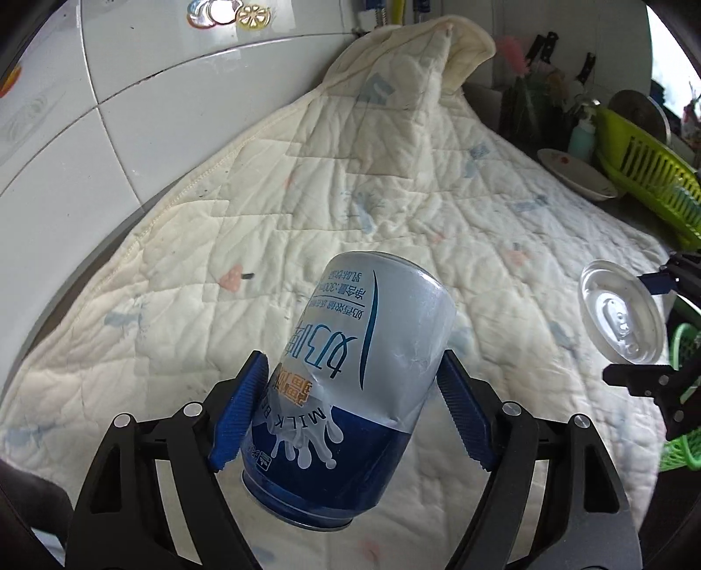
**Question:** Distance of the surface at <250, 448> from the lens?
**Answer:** about 8.2 cm

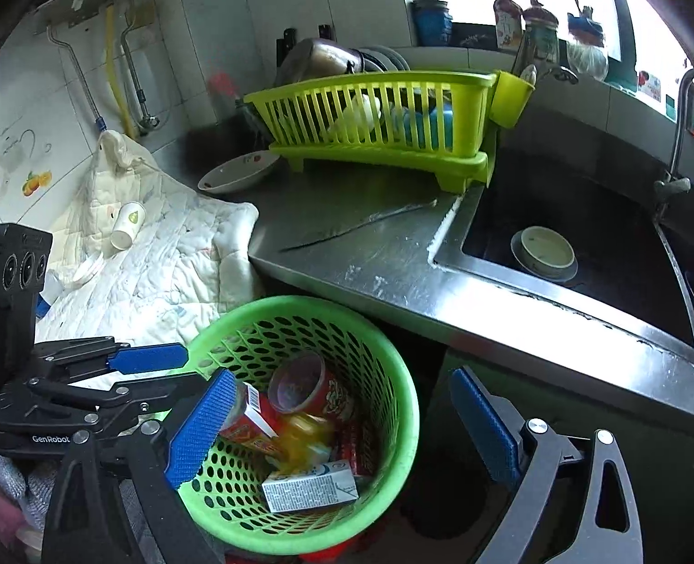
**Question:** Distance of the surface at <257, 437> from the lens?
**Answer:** about 28.0 cm

